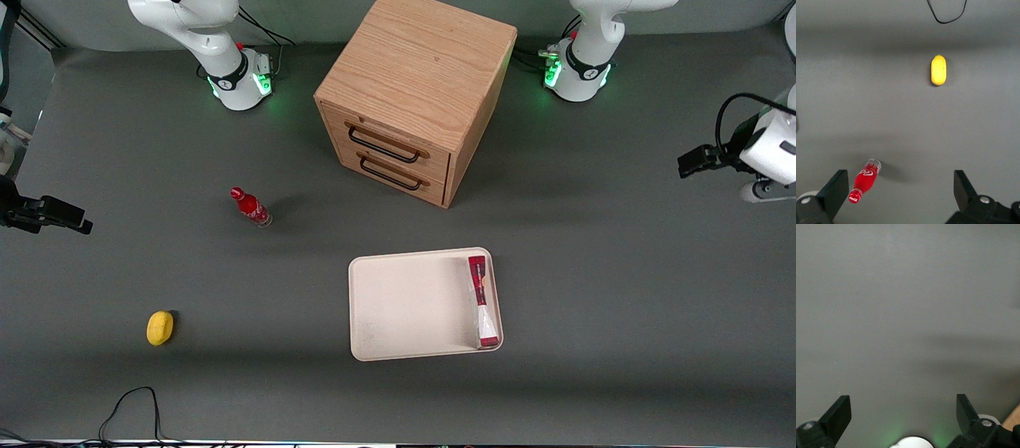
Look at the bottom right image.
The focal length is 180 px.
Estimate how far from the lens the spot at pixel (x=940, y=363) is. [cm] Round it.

56 centimeters.

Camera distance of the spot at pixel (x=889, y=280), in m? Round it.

0.51 meters.

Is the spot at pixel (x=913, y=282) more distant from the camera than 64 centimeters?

No.

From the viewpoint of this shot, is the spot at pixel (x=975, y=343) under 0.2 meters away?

No.

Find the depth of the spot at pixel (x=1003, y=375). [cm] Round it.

55 centimeters.

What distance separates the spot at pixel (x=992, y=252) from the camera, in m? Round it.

0.46 meters.

